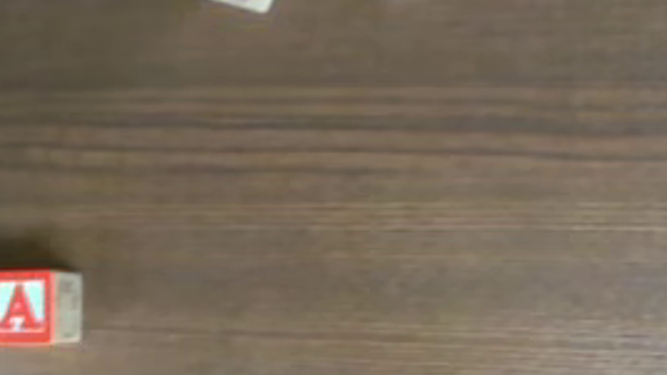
500 mm: is point 543,216 farther than that from the camera?
A. Yes
B. No
B.
Point 493,276 — depth?
A. 177 mm
B. 333 mm
B.
Can you measure point 543,216 to point 276,163?
A. 510 mm
B. 1103 mm
C. 109 mm
D. 236 mm
C.
